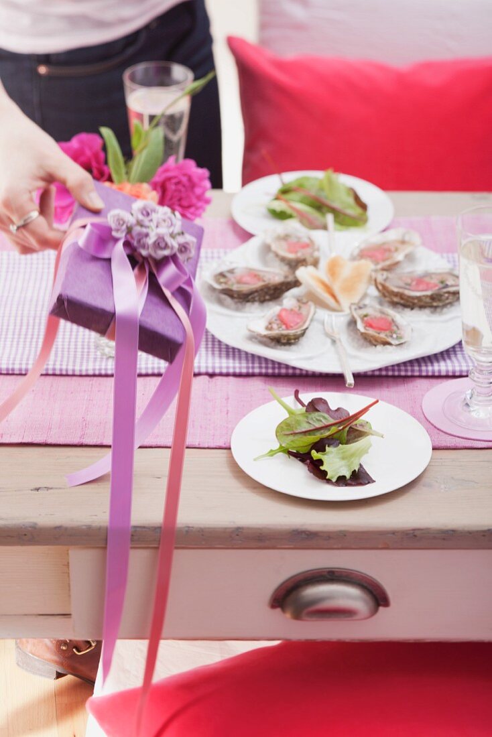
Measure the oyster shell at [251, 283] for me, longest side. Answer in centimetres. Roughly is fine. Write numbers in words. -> Ten centimetres.
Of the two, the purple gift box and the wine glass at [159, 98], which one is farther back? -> The wine glass.
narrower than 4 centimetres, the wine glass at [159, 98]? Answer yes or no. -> No.
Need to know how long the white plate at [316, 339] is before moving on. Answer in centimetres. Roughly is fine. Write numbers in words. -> Twenty-seven centimetres.
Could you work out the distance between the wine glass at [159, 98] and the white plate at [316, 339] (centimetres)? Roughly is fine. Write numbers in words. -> Forty-one centimetres.
